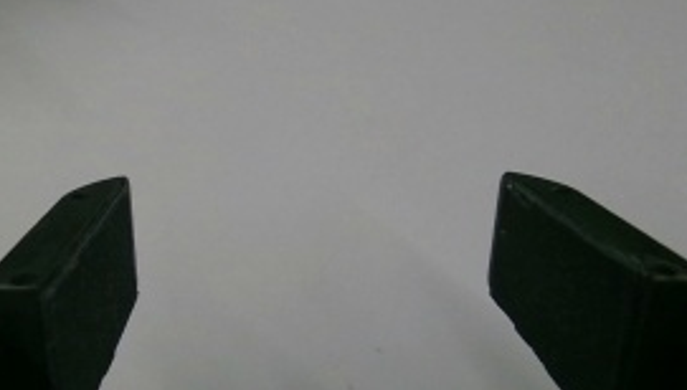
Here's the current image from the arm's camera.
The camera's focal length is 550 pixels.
Pixel (x=29, y=94) has a depth from the camera of 21.8 centimeters.
Pixel (x=647, y=307) has a depth from the camera of 7.3 centimeters.
Pixel (x=199, y=82) has a depth from the camera of 23.5 centimeters.
Pixel (x=135, y=82) has a depth from the camera of 23.1 centimeters.
Pixel (x=148, y=206) has a depth from the camera of 18.0 centimeters.
Pixel (x=657, y=206) has a depth from the camera of 20.0 centimeters.
The distance from the camera to pixel (x=571, y=191) comes out to 9.7 centimeters.
